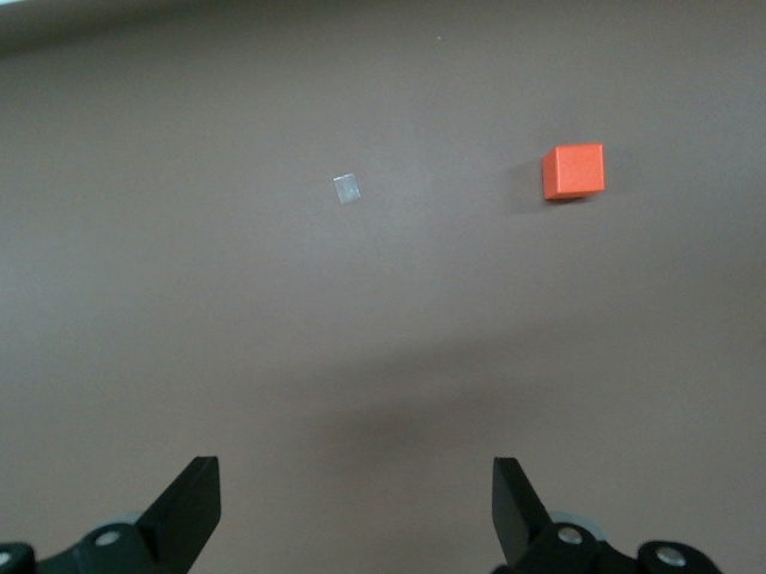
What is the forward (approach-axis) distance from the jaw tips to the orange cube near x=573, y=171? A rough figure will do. Approx. 13 inches
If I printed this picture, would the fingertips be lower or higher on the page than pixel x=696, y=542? Higher
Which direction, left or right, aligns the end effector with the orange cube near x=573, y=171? Right
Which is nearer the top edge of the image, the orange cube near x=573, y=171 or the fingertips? The orange cube near x=573, y=171
